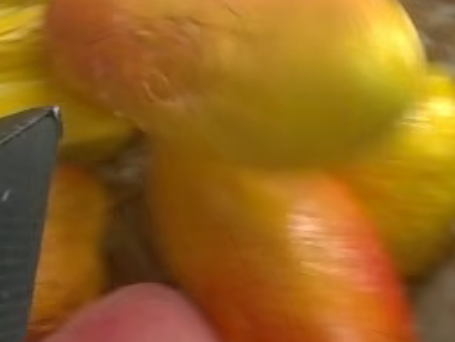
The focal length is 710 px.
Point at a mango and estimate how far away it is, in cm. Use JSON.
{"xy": [277, 63], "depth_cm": 16.6}
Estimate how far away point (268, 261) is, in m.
0.180
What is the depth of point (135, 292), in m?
0.176
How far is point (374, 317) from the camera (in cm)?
17.5
